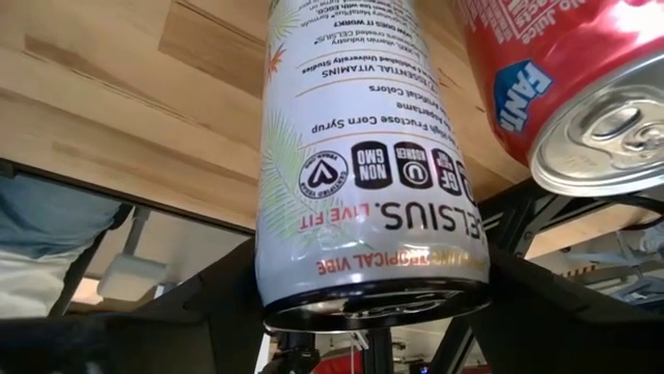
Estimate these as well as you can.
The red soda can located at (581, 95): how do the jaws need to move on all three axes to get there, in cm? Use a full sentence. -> The move that takes the tool tip to the red soda can located at (581, 95), in its own frame, is 4.4 centimetres right, 4.9 centimetres up and 1.9 centimetres back.
